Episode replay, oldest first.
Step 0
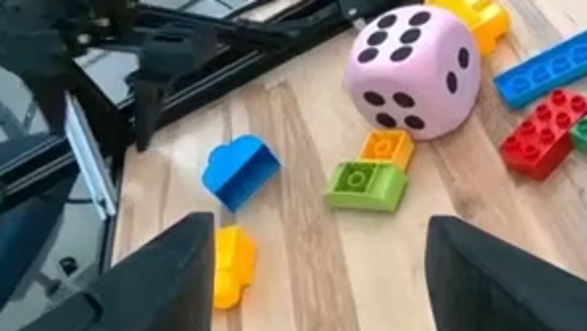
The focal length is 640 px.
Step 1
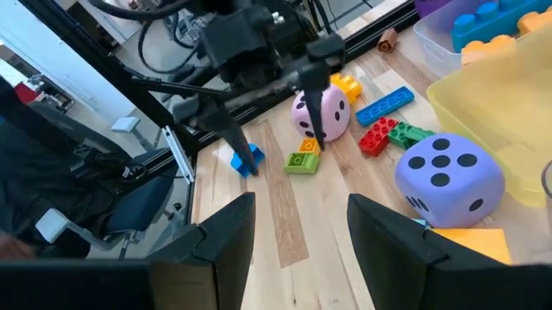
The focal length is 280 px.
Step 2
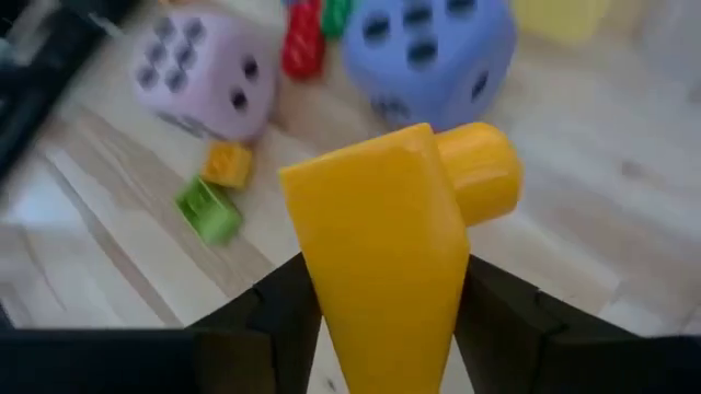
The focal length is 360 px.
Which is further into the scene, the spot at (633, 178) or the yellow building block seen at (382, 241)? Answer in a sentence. Between the spot at (633, 178) and the yellow building block seen at (382, 241), the object deeper in the scene is the spot at (633, 178).
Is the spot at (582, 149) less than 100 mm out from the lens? No.
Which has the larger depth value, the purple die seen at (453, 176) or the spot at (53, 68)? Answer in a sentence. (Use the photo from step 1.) Of the purple die seen at (453, 176) and the spot at (53, 68), the more distant from the viewpoint is the spot at (53, 68).
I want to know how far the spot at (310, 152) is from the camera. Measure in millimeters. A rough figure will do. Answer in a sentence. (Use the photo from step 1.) The spot at (310, 152) has a depth from the camera of 488 mm.
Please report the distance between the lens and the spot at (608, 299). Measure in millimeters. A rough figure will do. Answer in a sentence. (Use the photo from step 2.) The distance from the camera to the spot at (608, 299) is 200 mm.
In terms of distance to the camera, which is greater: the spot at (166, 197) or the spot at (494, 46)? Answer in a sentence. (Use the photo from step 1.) Of the spot at (166, 197) and the spot at (494, 46), the one sitting further away is the spot at (166, 197).
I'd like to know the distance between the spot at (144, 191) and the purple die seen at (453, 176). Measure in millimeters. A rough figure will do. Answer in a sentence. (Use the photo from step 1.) The purple die seen at (453, 176) lies at a distance from the spot at (144, 191) of about 1395 mm.
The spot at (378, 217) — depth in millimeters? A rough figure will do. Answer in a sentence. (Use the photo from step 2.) Looking through the camera, the spot at (378, 217) is about 81 mm away.
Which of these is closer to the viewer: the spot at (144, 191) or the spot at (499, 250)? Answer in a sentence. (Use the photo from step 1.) When the spot at (144, 191) and the spot at (499, 250) are compared by distance to the camera, the closer is the spot at (499, 250).
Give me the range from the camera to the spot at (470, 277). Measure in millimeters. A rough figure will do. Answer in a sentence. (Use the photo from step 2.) The image puts the spot at (470, 277) at a depth of 85 mm.
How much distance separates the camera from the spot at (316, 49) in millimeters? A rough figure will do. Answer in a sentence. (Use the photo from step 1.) The spot at (316, 49) appears at a camera distance of 262 mm.
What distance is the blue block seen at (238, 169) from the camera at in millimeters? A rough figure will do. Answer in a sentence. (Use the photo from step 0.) The distance between the lens and the blue block seen at (238, 169) is 565 mm.
